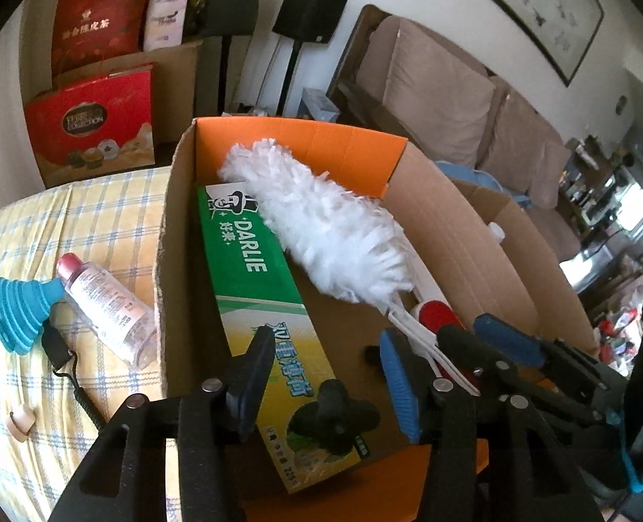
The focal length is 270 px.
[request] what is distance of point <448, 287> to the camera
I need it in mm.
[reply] Around 259mm
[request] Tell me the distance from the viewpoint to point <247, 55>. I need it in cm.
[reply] Around 70.2cm
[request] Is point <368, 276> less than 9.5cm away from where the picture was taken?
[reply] No
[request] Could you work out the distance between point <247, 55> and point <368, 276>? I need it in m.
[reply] Around 0.938m
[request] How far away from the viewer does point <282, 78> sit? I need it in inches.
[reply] Around 32.2in
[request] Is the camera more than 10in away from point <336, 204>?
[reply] No
